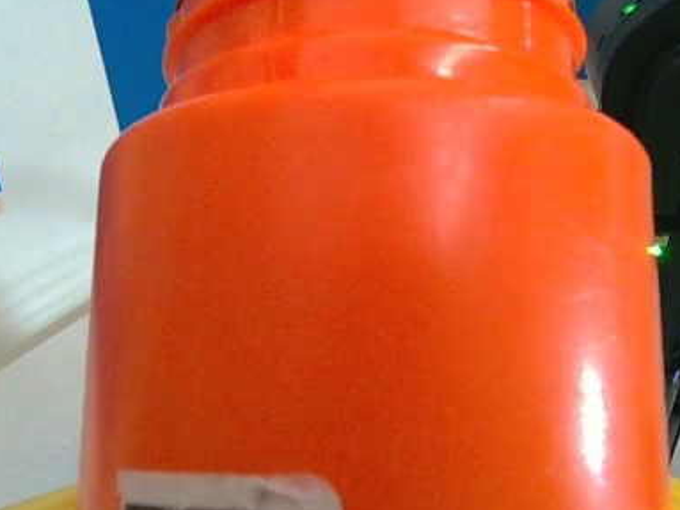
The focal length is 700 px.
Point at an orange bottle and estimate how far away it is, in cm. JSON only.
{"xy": [379, 343], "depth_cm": 5.2}
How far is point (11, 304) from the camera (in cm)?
58.0
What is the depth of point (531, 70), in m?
0.064
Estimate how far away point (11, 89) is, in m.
0.548
